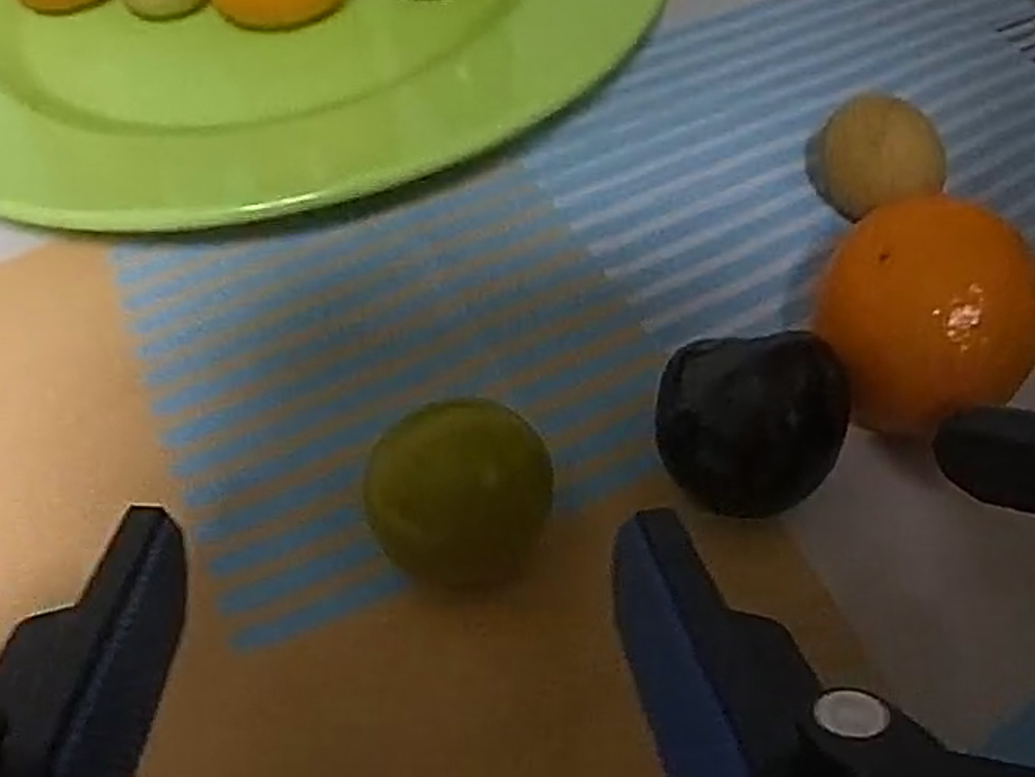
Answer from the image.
Prompt: If the dark fruit at <745, 410> stays put and the green fruit at <457, 489> is nudged sideways toward it, is the green fruit at <457, 489> nudged right or left?
Response: right

Prompt: Would a gripper nudging the dark fruit at <745, 410> straight to the image's vertical midline push it right or left?
Response: left

Prompt: Would the green plate at <98, 118> sit on the right once the photo is rotated through 180 degrees?
Response: yes

